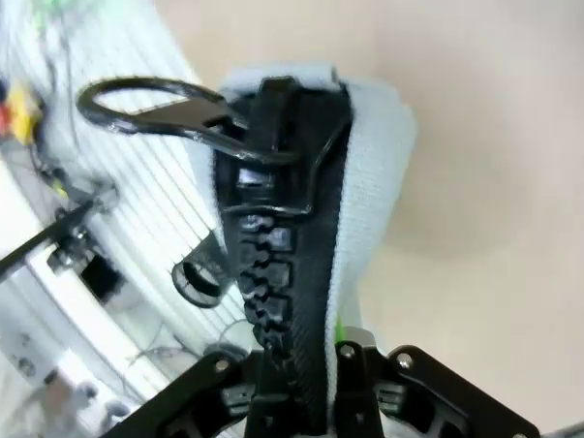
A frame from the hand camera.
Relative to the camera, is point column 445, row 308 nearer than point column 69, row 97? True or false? true
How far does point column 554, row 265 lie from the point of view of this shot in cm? 24 cm
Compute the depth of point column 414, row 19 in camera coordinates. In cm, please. 20 cm
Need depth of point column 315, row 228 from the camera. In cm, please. 8 cm
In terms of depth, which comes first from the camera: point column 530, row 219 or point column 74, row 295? point column 530, row 219
